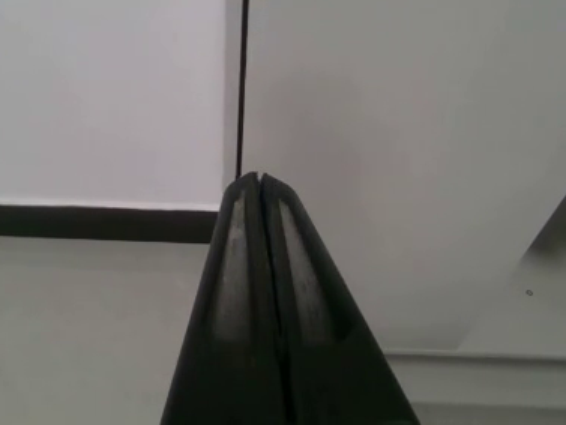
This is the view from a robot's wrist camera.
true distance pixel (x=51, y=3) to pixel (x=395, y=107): 38cm
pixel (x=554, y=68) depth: 28cm
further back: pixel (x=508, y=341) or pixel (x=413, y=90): Pixel (x=508, y=341)
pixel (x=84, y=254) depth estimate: 68cm
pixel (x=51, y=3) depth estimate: 46cm
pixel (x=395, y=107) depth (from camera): 28cm
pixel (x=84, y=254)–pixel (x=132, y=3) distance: 36cm
